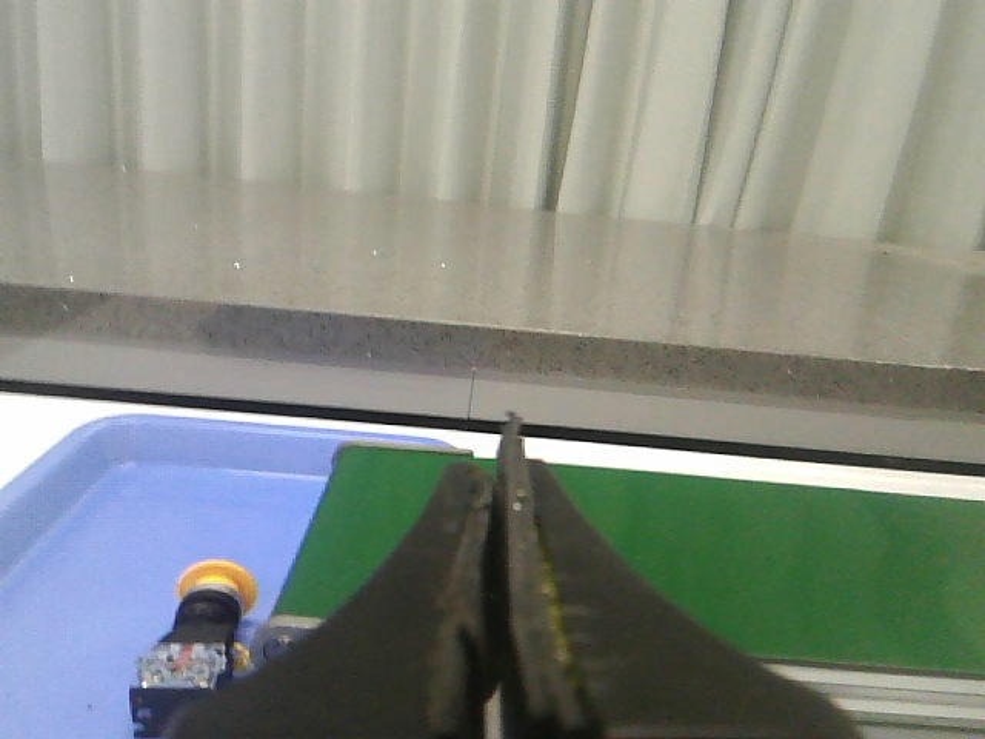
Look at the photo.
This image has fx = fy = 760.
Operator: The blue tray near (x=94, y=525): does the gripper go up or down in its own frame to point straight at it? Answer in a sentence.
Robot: For pointing at the blue tray near (x=94, y=525), the required vertical shift in the tool frame is down.
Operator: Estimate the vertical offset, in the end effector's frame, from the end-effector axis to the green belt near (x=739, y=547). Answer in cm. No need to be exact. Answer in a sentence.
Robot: The up/down move of the end effector in its own frame that lines it up with the green belt near (x=739, y=547) is 16 cm down.
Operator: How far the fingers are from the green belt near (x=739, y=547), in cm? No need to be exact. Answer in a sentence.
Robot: The distance separating the green belt near (x=739, y=547) from the fingertips is 30 cm.
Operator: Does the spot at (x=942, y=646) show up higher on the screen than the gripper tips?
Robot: No.
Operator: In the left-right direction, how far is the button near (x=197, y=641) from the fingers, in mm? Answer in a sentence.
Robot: The arm's lateral step to align the jaws with the button near (x=197, y=641) is 128 mm to the left.
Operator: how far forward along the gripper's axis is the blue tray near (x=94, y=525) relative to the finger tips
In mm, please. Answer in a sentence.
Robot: Moving straight along its axis, the tool tip reaches the level of the blue tray near (x=94, y=525) after 292 mm.
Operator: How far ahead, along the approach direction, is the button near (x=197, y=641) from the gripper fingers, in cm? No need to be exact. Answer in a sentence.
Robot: Along where the gripper points, the separation between its tips and the button near (x=197, y=641) is 17 cm.
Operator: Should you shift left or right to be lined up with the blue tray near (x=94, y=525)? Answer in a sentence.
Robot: In the photo, the blue tray near (x=94, y=525) is found to the left of the gripper.
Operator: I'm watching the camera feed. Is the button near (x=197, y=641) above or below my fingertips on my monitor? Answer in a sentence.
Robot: The button near (x=197, y=641) appears below the fingertips in the shot.
